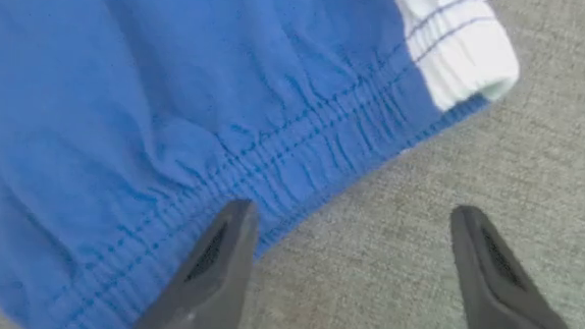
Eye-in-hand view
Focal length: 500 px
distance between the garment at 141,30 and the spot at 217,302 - 3 inches
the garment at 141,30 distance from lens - 5 inches
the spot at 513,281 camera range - 3 inches
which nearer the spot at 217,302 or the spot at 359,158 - the spot at 217,302
